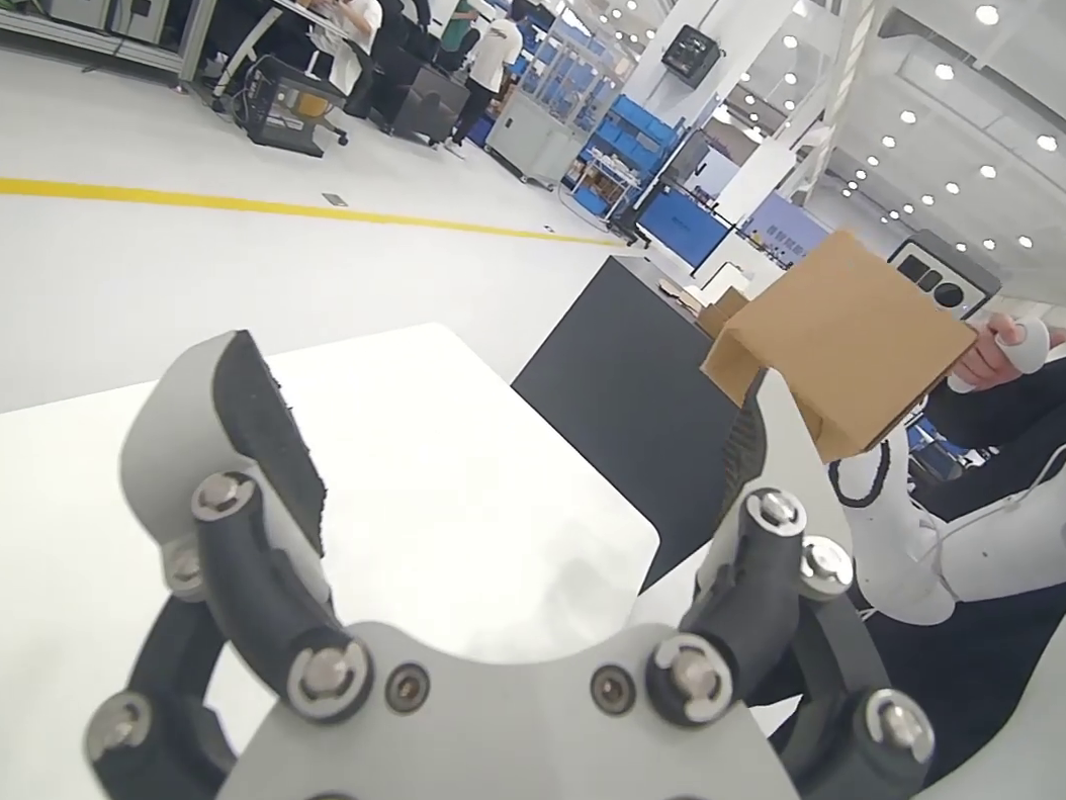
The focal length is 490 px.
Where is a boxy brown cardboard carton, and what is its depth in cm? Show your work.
Position in the image: (852, 334)
Opposite edges: (762, 293), (910, 409)
Apparent size = √((910 − 762)² + (409 − 293)²) = 188 px
Real size ≈ 8.1 cm
Depth = focal length × real size / apparent size = 490 × 8.1 / 188 = 21.1 cm
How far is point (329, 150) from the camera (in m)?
3.26
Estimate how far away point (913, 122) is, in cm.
580.4
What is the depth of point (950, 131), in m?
5.62
